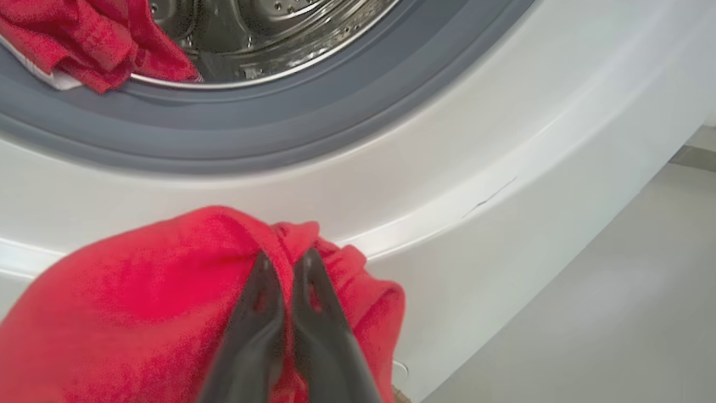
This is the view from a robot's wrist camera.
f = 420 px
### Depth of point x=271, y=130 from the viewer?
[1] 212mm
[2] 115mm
1

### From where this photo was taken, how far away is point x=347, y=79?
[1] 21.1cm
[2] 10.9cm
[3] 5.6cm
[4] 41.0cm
1

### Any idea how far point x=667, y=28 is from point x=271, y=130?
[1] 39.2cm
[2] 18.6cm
2

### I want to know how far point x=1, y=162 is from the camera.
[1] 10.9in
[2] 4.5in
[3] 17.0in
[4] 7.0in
4

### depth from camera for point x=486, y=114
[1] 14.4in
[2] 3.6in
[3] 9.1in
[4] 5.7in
3

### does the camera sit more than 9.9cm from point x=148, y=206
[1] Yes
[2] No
1

